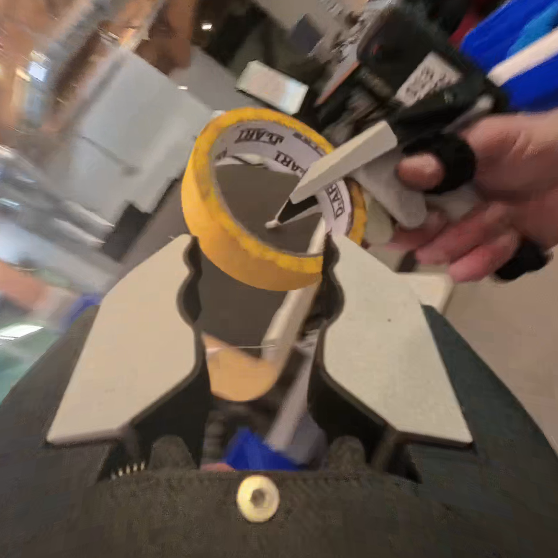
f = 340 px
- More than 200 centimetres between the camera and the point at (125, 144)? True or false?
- True.
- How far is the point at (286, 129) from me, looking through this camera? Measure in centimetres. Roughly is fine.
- About 18 centimetres from the camera.
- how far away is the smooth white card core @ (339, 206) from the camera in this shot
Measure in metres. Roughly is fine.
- 0.19 metres, roughly.
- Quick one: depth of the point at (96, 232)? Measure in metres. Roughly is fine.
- Somewhere near 4.11 metres.
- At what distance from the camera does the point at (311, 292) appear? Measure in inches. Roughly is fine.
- About 17 inches from the camera.
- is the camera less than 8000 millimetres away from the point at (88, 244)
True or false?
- True.
